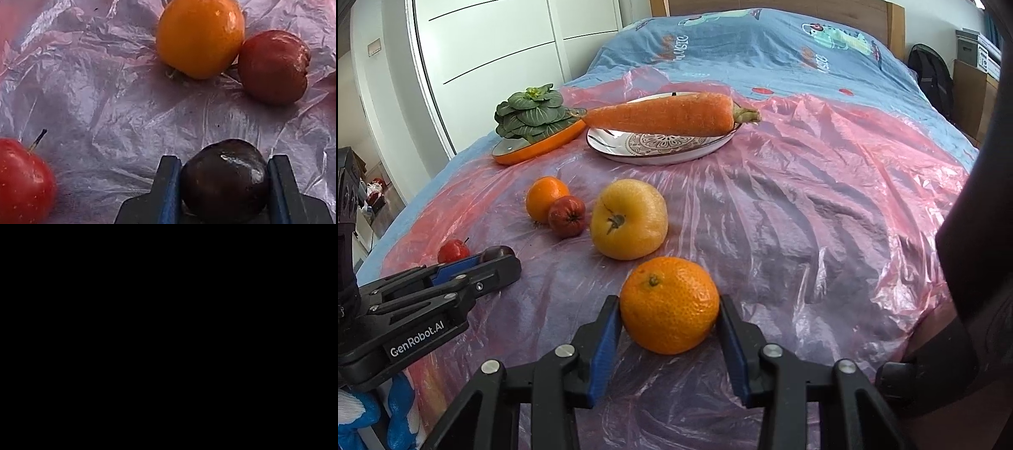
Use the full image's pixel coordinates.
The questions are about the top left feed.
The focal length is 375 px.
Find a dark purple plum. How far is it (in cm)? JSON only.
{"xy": [225, 181], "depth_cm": 10.6}
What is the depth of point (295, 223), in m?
0.085
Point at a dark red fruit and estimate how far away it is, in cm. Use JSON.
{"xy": [274, 65], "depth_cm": 15.5}
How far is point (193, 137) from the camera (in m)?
0.140
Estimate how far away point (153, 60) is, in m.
0.166
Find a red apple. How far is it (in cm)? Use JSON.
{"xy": [7, 187], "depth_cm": 9.3}
